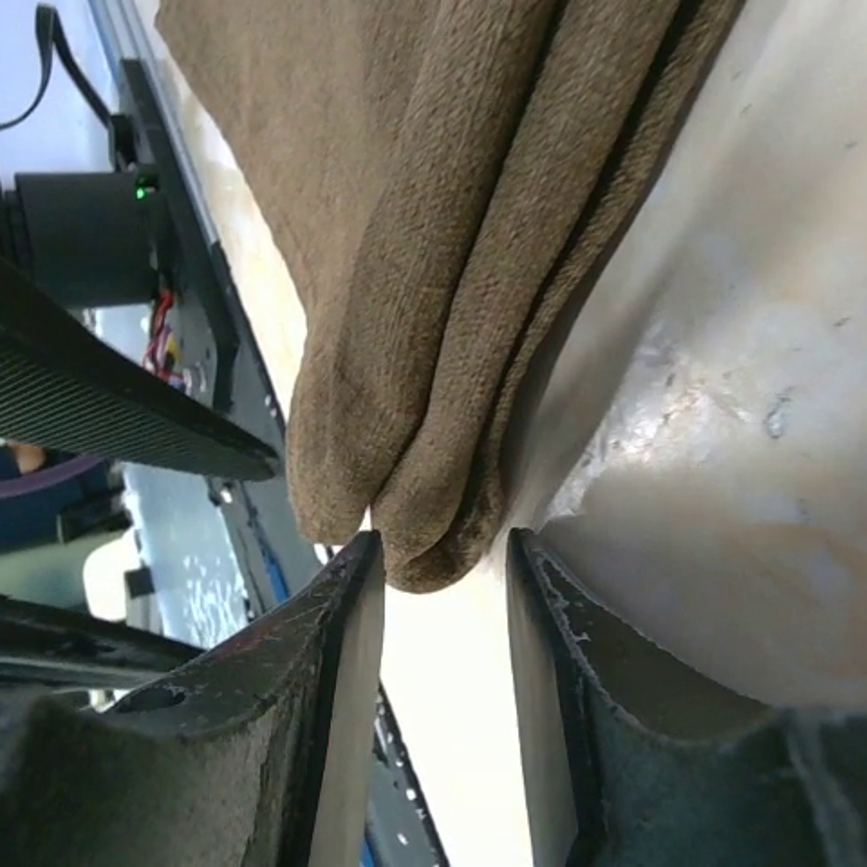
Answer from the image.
<question>Determine whether the cloth at pixel (448, 127) is within 30 millimeters of the end-effector fingertips. Answer in JSON.</question>
<answer>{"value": false}</answer>
